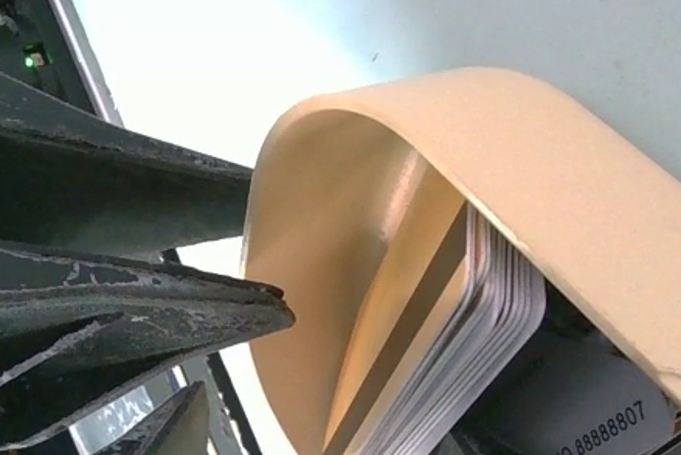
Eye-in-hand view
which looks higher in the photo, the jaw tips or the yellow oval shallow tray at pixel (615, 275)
the yellow oval shallow tray at pixel (615, 275)
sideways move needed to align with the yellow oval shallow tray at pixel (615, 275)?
4.1 cm right
